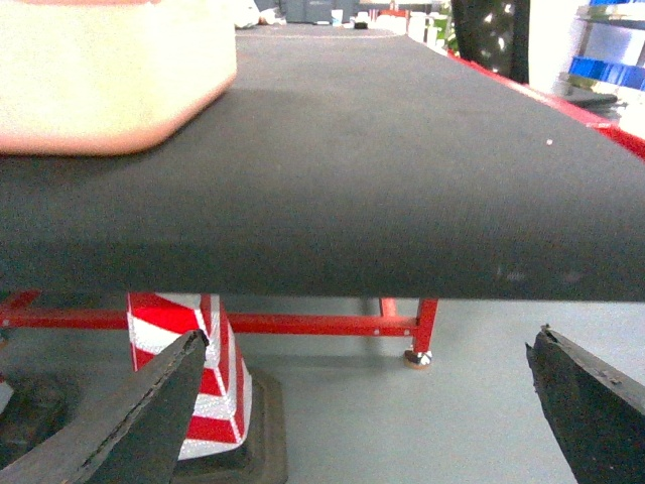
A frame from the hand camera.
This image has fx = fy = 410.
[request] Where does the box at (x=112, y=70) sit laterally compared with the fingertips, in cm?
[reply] 13.7 to the left
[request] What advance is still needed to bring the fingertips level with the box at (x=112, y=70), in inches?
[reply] 7.0
